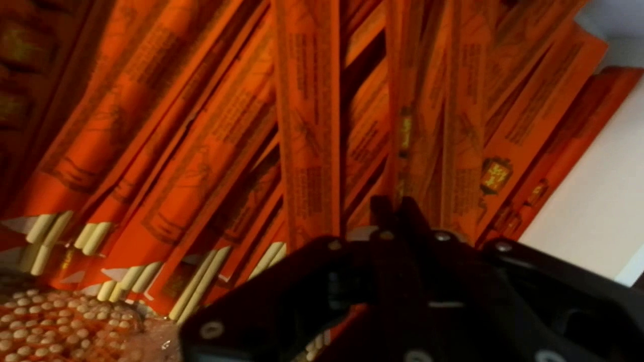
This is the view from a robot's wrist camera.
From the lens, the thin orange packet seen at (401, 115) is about 16 centimeters away.
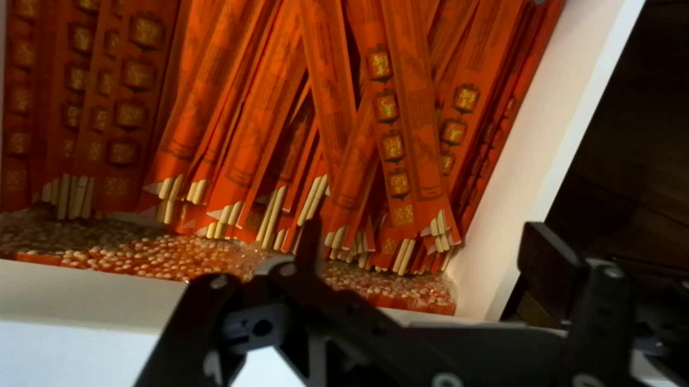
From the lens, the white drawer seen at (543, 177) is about 25 centimeters away.
